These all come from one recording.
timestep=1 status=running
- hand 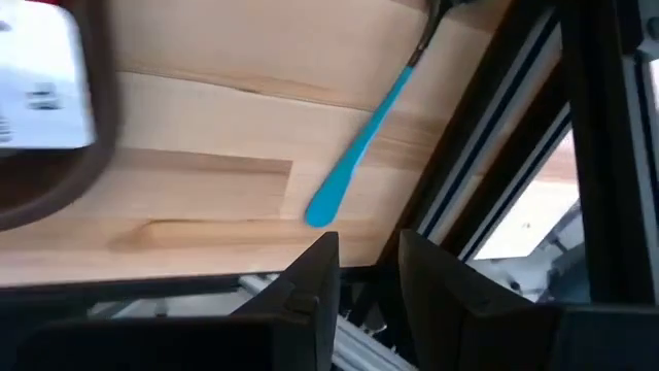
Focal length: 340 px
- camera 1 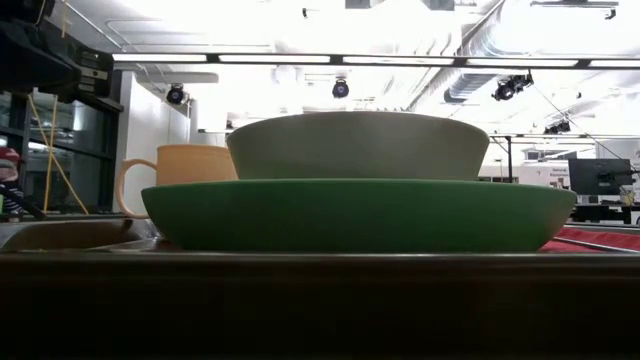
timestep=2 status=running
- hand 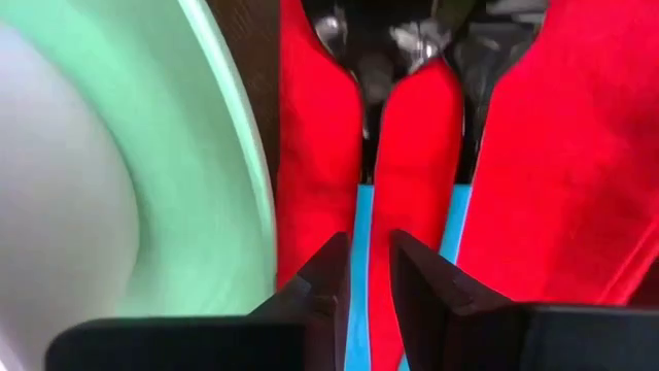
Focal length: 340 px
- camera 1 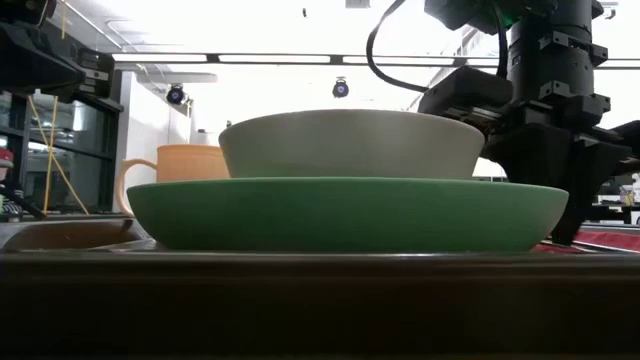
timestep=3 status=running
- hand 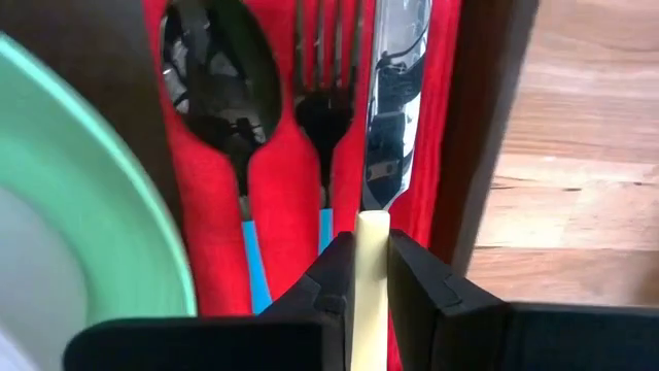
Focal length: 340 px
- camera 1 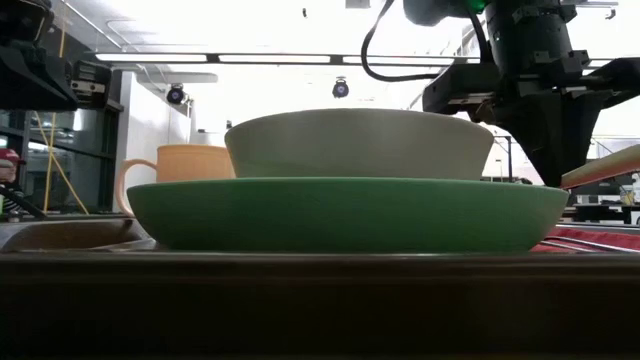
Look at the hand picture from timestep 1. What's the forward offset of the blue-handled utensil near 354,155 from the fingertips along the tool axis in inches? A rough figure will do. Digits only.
4
